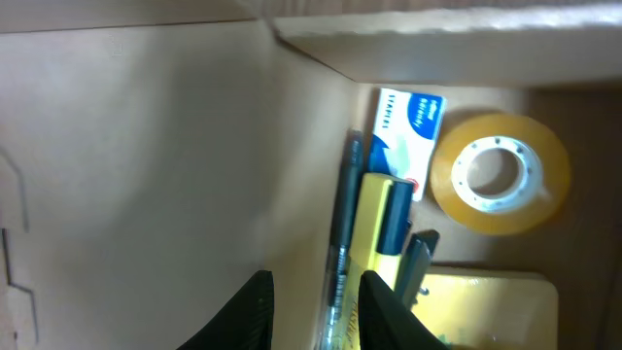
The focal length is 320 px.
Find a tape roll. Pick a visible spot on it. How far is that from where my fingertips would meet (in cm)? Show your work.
Where the fingertips would meet: pixel (310, 287), depth ≈ 9.5 cm
Tape roll: pixel (503, 213), depth ≈ 14.3 cm
Forward = object depth − fingertip depth = 14.3 − 9.5 = 4.8 cm
Right of the fingertips ≈ 8.8 cm
Down from the fingertips ≈ -1.6 cm
Distance = √(forward² + right² + down²) = √(4.8² + 8.8² + (-1.6)²) = 10.2 cm
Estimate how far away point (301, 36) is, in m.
0.081
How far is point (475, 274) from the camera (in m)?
0.156
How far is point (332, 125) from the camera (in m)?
0.137
